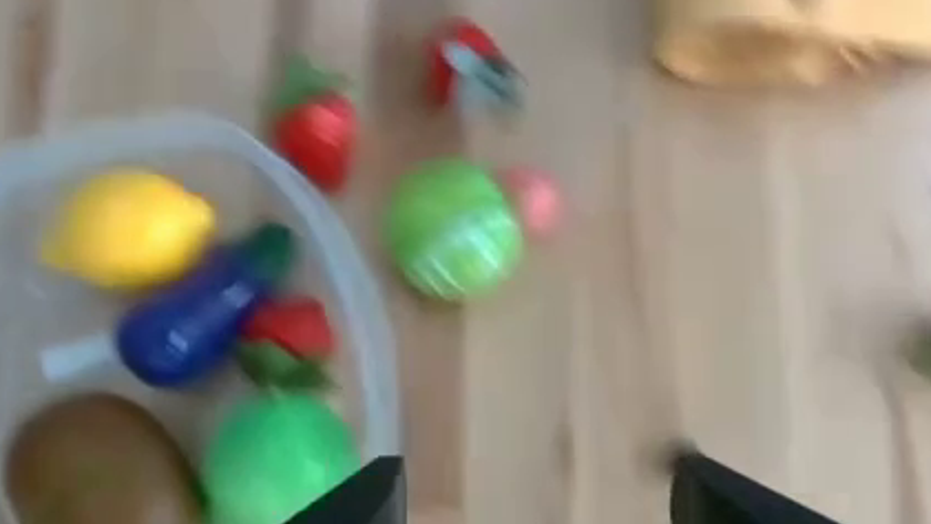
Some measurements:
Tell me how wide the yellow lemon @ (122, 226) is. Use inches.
Approx. 1.9 inches

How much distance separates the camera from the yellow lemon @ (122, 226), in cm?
Approx. 24.2 centimeters

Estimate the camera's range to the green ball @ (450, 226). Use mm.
Approx. 254 millimeters

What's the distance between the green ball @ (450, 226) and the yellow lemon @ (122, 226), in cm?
Approx. 11.1 centimeters

